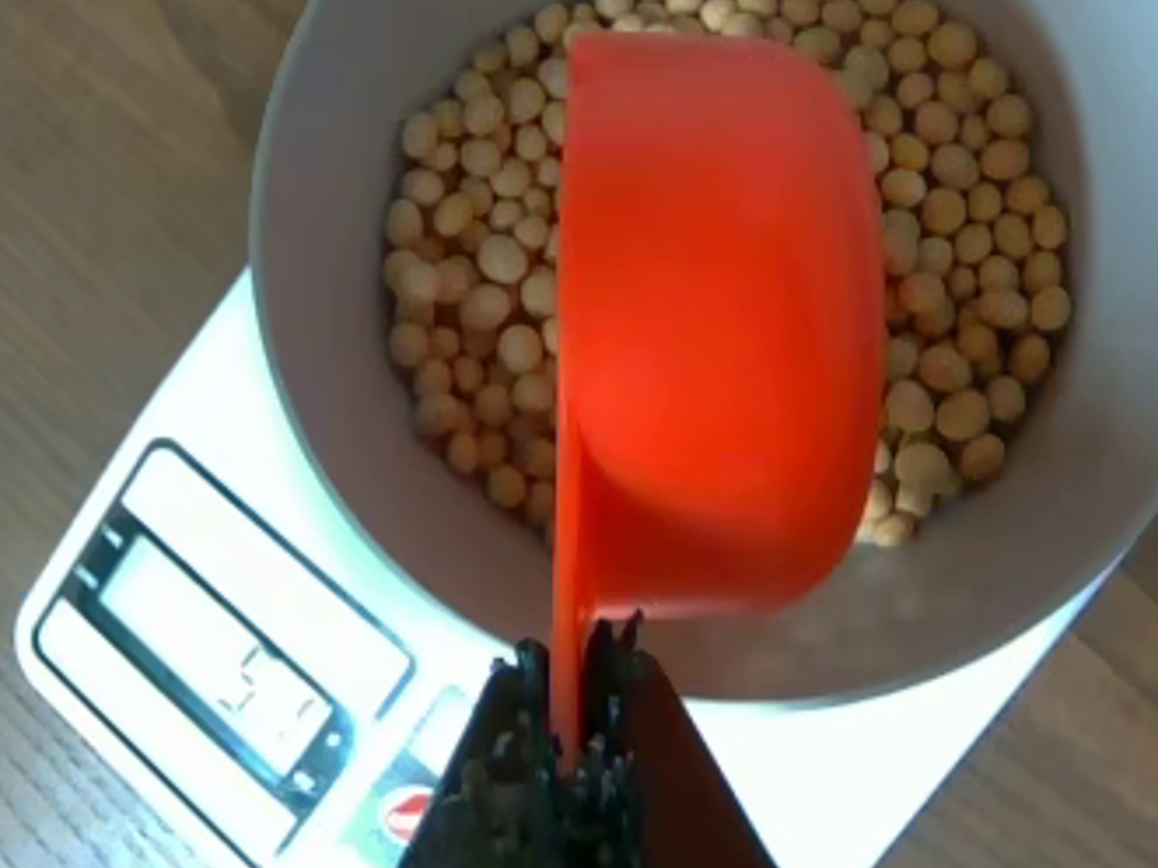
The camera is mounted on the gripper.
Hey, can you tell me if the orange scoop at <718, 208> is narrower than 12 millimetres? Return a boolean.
false
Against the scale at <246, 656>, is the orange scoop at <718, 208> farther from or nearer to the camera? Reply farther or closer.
closer
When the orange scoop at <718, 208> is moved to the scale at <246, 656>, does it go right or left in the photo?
left
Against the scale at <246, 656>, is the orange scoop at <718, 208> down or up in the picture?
up
